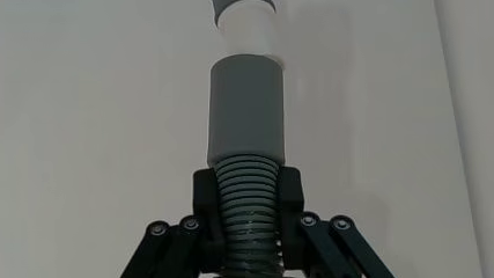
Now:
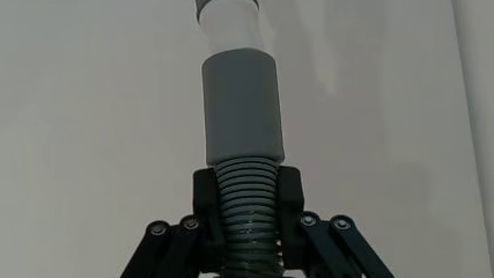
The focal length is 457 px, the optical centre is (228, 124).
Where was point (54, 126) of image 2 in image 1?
[51, 132]
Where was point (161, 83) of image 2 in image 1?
[159, 90]
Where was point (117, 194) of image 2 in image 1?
[115, 200]
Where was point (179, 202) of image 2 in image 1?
[178, 205]
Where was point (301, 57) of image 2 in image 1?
[295, 65]
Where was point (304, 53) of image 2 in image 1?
[298, 62]
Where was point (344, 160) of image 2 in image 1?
[338, 166]
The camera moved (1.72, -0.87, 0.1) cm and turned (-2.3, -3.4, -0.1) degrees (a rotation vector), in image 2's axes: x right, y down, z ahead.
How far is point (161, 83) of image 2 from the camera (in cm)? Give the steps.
Same point in image 1: (159, 90)
Lens distortion: small
Without the rotation = (159, 90) rotated by (2.3, 3.4, 0.1) degrees = (186, 72)
Disparity in x = 186 - 161 = 25 px
Pixels from centre = 186 - 228 = -42 px
Depth = (focal length · move right - pixels from centre · move ahead) / disparity = (457 · 1.72 - (-42) · 0.1) / 25 = (786.04 - (-4.2)) / 25 = 790.24 / 25 = 31.6 cm
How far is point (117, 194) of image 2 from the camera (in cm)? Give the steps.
Same point in image 1: (115, 200)
Lens distortion: small
Without the rotation = (115, 200) rotated by (2.3, 3.4, 0.1) degrees = (144, 180)
Disparity in x = 144 - 117 = 27 px
Pixels from centre = 144 - 228 = -84 px
Depth = (focal length · move right - pixels from centre · move ahead) / disparity = (457 · 1.72 - (-84) · 0.1) / 27 = (786.04 - (-8.4)) / 27 = 794.44 / 27 = 29.4 cm
